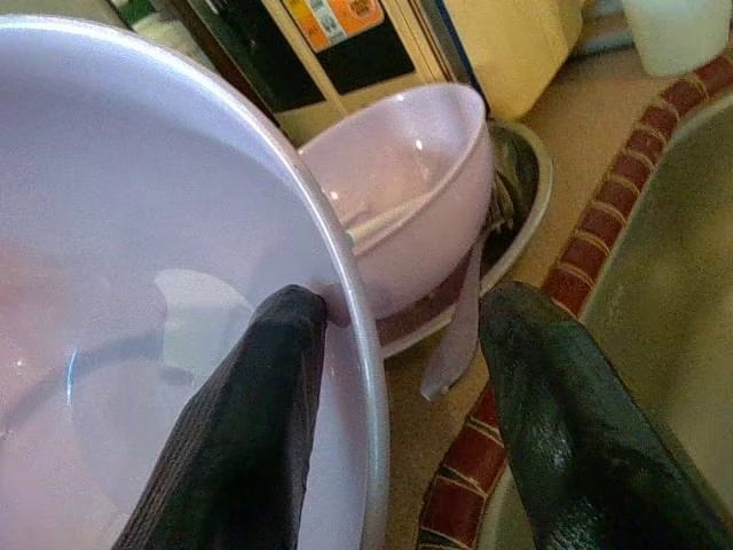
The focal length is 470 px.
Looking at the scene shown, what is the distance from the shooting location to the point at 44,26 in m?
0.076

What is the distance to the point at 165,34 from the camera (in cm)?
33.4

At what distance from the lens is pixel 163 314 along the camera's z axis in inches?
5.07

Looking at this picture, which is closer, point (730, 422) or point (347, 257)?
point (347, 257)

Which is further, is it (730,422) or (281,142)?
(730,422)

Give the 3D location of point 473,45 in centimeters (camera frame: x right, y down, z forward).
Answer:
(5.3, -11.2, 23.0)

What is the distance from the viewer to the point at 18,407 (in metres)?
0.133

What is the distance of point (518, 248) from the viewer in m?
0.170

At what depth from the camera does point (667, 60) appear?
238 millimetres

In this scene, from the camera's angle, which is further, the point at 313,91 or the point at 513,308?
the point at 313,91

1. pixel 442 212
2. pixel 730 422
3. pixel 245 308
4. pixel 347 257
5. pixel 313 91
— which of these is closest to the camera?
pixel 347 257

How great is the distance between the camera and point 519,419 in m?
0.075

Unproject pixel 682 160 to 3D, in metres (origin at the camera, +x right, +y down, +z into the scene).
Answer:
(0.155, -0.053, 0.225)

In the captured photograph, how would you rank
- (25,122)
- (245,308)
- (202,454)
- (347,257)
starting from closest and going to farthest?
(202,454) → (347,257) → (25,122) → (245,308)

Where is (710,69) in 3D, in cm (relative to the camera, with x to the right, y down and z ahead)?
(17.4, -10.0, 23.3)

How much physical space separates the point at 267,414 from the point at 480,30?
0.744 feet

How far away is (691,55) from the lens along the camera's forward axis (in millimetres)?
233

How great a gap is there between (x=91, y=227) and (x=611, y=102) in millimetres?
262

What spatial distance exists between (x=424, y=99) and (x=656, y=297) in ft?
0.502

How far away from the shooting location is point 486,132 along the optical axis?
0.182 meters

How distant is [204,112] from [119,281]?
61 mm

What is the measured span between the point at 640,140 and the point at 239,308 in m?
0.212

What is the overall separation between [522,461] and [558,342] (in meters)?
0.020
